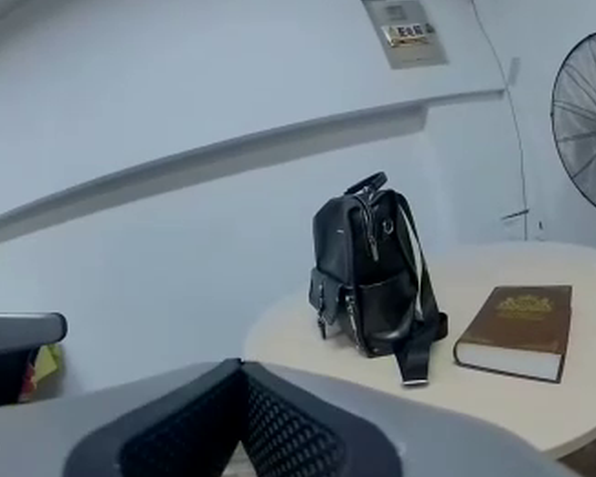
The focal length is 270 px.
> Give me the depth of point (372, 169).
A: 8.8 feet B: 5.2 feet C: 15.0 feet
B
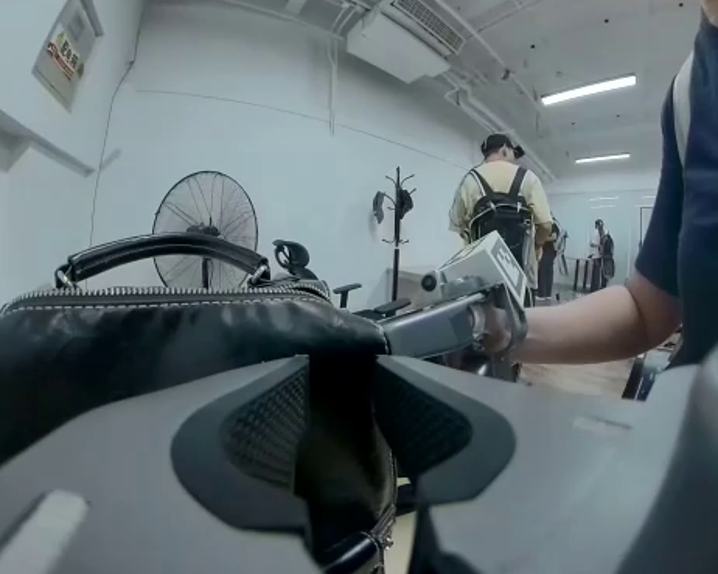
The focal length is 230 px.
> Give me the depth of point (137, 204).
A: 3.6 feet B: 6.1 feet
A
